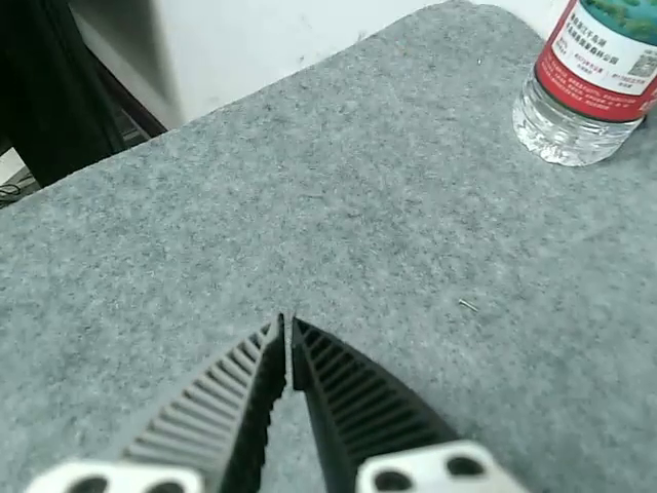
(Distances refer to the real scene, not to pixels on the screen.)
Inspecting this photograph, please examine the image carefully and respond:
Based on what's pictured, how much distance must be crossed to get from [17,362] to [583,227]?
291mm

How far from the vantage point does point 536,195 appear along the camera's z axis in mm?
261

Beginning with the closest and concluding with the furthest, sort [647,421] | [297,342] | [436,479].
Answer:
[436,479], [297,342], [647,421]

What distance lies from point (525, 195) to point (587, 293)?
0.201 ft

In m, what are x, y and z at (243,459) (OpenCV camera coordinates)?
(-0.014, 0.040, 0.086)

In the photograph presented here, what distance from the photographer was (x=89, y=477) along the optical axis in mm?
72

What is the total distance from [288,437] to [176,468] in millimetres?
126

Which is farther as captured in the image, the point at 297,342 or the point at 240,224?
the point at 240,224

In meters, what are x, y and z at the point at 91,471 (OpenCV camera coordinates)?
(-0.035, 0.035, 0.072)

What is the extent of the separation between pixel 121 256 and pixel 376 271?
131 mm

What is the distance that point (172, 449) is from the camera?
0.081 meters

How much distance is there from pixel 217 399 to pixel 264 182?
18.6 cm

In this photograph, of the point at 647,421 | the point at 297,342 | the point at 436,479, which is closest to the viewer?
the point at 436,479

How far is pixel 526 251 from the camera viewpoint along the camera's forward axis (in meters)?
0.243

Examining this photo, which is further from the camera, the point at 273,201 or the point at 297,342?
the point at 273,201

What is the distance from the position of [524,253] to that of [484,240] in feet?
0.067

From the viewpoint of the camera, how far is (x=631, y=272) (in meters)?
0.240

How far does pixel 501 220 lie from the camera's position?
25.3 centimetres

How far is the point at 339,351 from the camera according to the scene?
0.110 metres

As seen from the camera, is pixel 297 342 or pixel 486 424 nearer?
pixel 297 342

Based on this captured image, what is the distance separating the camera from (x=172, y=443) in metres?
0.082

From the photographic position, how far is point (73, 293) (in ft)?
0.761

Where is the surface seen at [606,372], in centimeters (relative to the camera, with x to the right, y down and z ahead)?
(13.2, 6.0, 21.5)
